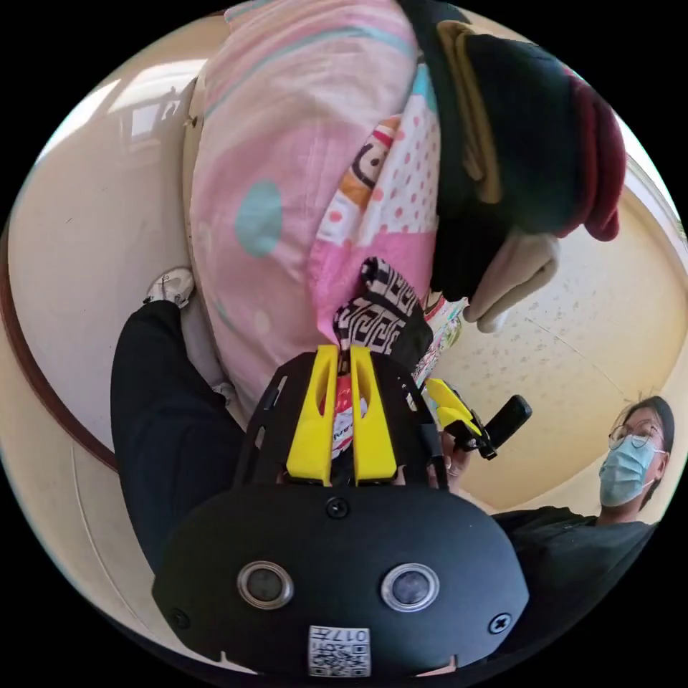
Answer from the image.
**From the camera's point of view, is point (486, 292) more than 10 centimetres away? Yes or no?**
yes

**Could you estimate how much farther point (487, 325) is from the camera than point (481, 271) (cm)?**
~4.2 centimetres

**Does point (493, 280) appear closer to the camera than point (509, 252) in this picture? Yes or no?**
no

